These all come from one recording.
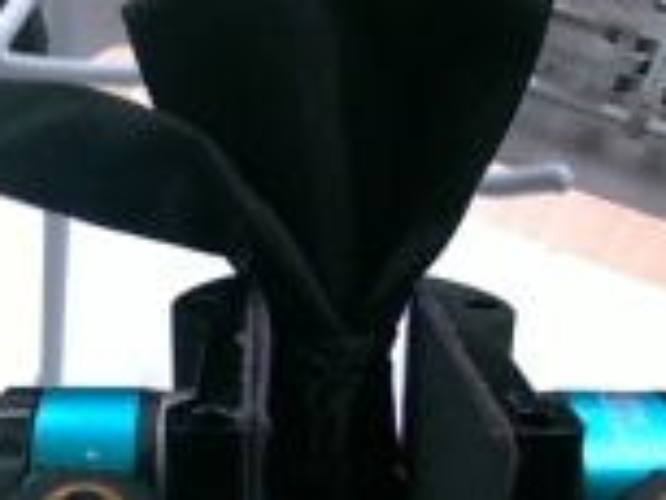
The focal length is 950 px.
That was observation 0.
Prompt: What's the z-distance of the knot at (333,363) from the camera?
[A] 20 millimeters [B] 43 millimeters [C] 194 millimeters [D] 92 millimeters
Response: [D]

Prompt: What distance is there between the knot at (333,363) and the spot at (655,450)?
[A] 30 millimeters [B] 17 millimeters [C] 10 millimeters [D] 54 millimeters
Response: [A]

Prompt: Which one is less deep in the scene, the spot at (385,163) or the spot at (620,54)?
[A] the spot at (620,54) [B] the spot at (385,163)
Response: [B]

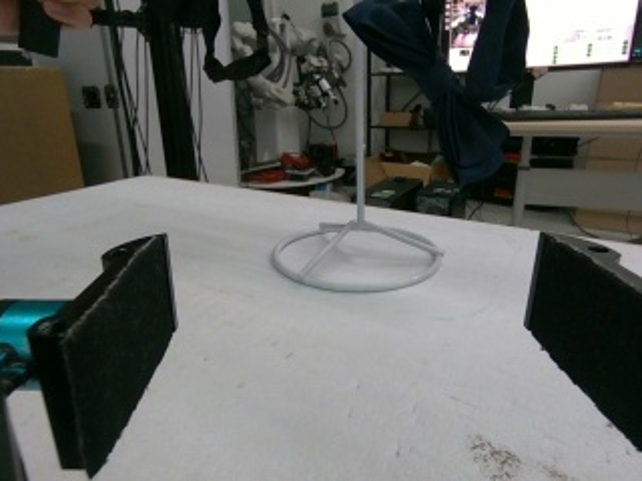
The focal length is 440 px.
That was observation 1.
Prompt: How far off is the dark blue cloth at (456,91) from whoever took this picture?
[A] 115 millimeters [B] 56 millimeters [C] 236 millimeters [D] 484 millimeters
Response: [C]

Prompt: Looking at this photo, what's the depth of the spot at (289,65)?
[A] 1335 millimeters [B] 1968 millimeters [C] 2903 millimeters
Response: [C]

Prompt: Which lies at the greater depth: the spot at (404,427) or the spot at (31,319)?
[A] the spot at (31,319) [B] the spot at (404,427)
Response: [B]

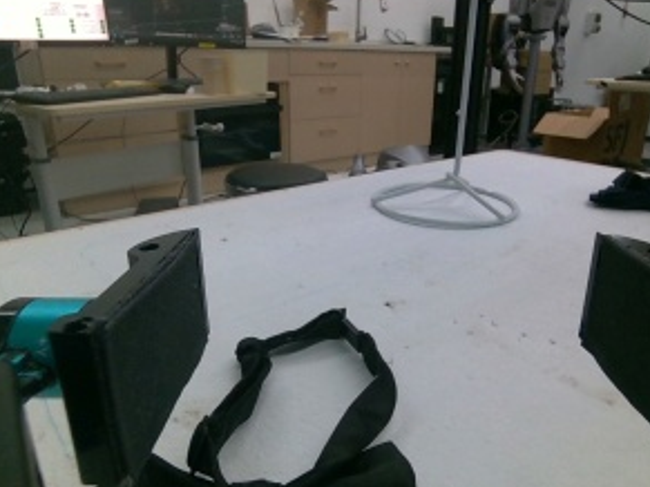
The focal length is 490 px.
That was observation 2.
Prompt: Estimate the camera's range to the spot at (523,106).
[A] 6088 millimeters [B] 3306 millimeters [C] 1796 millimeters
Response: [B]

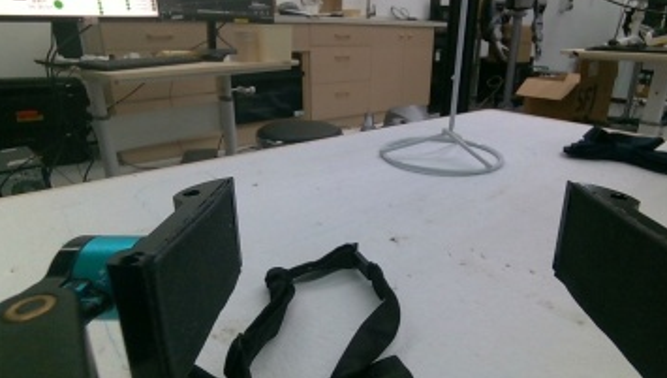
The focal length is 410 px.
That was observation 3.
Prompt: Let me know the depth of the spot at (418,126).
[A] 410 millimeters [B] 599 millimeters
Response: [B]

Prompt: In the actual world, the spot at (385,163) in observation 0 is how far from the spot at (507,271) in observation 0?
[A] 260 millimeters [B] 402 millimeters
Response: [B]

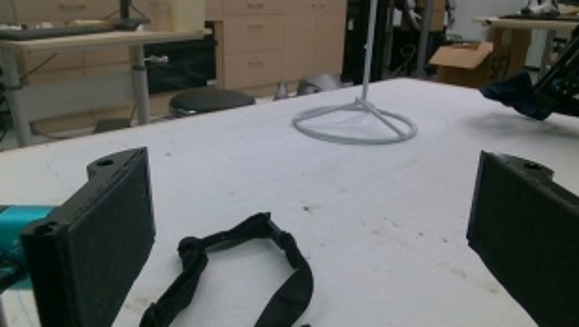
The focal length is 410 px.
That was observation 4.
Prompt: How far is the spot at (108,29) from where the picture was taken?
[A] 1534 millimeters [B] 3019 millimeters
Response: [A]

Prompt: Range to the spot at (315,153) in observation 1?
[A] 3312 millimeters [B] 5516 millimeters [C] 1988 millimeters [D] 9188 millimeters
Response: [A]

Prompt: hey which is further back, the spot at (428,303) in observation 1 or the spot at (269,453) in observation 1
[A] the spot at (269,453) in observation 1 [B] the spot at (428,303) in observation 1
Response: [B]

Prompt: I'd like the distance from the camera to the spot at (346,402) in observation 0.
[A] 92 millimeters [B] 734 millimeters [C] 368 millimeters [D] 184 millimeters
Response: [A]

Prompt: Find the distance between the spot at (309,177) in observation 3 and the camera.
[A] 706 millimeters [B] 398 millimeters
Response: [B]

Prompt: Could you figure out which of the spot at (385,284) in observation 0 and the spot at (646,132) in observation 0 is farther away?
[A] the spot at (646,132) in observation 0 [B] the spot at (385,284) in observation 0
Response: [A]

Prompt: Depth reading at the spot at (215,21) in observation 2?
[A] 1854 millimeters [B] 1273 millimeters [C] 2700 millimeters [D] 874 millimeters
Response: [A]

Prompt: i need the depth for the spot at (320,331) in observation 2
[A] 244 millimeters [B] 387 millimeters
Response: [A]

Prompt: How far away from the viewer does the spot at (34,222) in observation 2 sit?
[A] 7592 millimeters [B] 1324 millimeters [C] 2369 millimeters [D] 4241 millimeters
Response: [C]

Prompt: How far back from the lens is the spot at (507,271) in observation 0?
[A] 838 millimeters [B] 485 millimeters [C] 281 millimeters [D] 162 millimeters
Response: [B]

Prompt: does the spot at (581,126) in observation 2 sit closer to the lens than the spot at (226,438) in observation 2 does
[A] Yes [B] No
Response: [B]

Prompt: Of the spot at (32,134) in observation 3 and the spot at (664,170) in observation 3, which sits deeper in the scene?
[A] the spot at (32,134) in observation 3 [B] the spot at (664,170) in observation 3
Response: [A]

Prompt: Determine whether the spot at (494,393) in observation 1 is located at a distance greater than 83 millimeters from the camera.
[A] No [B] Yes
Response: [B]

